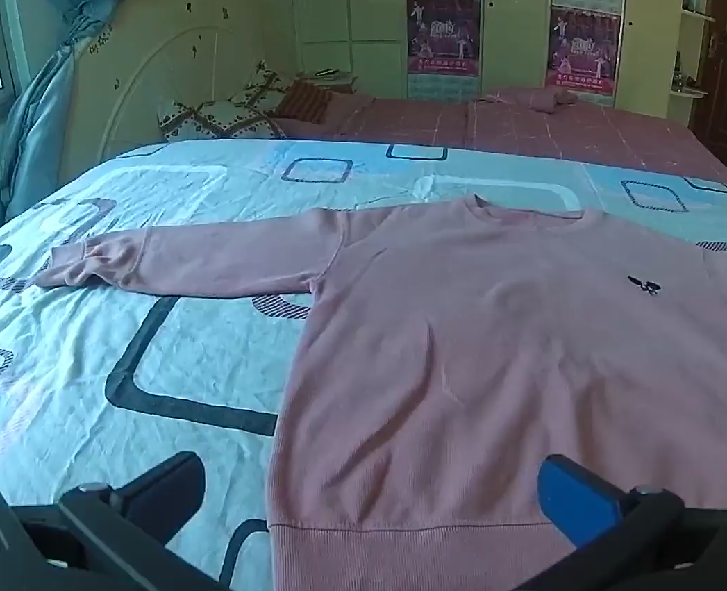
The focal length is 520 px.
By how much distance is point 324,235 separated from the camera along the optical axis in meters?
0.581

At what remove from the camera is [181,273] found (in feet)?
1.776

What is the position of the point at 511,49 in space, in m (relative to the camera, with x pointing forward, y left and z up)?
(2.438, -0.766, 1.309)

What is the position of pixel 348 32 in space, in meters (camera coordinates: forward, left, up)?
(2.559, 0.084, 1.429)

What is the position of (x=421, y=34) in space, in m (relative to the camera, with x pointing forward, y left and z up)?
(2.494, -0.297, 1.392)

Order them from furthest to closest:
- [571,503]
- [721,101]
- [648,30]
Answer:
[721,101] → [648,30] → [571,503]

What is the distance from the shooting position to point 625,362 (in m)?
0.388

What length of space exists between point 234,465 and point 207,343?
13.9 centimetres

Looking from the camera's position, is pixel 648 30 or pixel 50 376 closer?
pixel 50 376

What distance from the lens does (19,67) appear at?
3.021 feet

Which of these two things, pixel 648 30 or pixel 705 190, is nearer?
pixel 705 190

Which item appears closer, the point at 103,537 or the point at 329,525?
the point at 103,537

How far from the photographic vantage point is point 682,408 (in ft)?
1.124

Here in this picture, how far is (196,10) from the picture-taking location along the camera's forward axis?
57.71 inches

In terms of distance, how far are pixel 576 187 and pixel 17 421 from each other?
0.705 m

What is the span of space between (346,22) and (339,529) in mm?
2751

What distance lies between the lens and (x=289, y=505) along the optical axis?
314mm

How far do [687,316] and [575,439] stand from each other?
0.207m

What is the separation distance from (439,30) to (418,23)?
118 mm

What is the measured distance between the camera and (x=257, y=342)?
448 millimetres

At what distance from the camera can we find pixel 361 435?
14.07 inches

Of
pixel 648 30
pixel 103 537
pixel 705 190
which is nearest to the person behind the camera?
pixel 103 537

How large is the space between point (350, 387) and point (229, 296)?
0.590 feet
